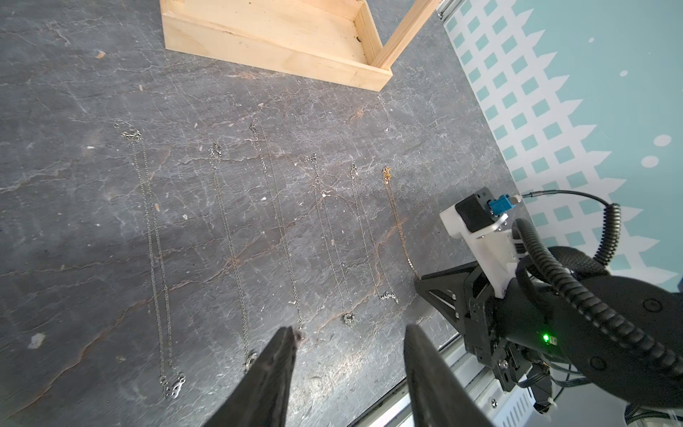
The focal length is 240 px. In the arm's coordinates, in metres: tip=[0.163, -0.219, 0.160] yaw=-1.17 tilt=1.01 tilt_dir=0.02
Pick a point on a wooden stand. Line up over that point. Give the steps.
Wooden stand: at (316, 39)
Going straight down, the gripper lands at: (261, 333)
Gap right in the image ≈ 0.027 m
Gap up in the image ≈ 0.386 m
Image right, in the arm's axes = (cos(yaw), sin(yaw)) = (cos(-1.17), sin(-1.17)) = (0.390, -0.921)
Image up, in the arm's axes = (-sin(yaw), cos(yaw)) = (0.921, 0.390)
Move = gap right × image right + gap up × image up = 0.027 × (0.390, -0.921) + 0.386 × (0.921, 0.390) = (0.366, 0.126) m
Target = tip + move = (0.163, -0.219) + (0.366, 0.126) = (0.529, -0.093) m
Distance to move = √(0.366² + 0.126²) = 0.387 m
Already lined up (within 0.02 m)? 0.387 ≥ 0.02, so no
